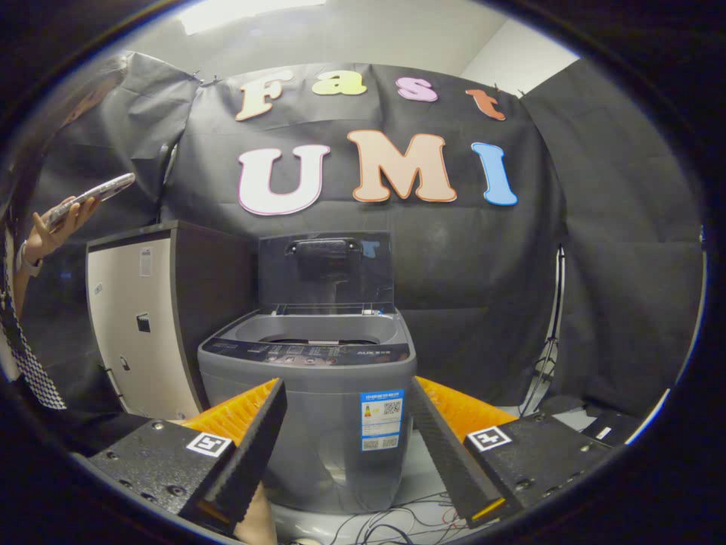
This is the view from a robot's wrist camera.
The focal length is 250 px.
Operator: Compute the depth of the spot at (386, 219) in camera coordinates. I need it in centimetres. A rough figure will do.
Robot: Approximately 66 cm.
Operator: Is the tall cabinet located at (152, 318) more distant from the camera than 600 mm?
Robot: no
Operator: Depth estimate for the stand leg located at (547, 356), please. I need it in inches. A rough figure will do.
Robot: The depth is 34 in.
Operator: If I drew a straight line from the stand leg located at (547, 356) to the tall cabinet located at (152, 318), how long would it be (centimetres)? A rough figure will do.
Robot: Approximately 141 cm.
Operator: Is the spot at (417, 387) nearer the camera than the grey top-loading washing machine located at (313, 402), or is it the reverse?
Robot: The spot at (417, 387) is nearer.
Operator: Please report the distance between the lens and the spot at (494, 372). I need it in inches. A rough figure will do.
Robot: Somewhere near 29 in.
